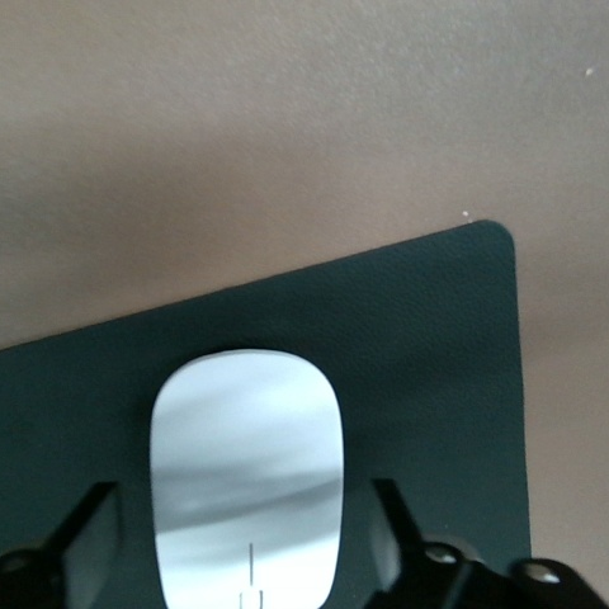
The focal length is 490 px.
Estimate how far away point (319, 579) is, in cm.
16.6
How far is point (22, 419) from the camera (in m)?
0.156
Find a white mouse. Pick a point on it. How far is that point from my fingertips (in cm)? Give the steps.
Where the fingertips would meet: pixel (247, 495), depth: about 16.4 cm
White mouse: pixel (246, 475), depth: about 14.9 cm
Ahead = object depth - fingertip depth = 14.9 - 16.4 = -1.5 cm
Right of the fingertips: about 0.1 cm
Down from the fingertips: about -1.2 cm
Straight-line distance = sqrt(ahead^2 + right^2 + down^2) = sqrt((-1.5)^2 + 0.1^2 + (-1.2)^2) = 1.9 cm
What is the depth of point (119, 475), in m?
0.168
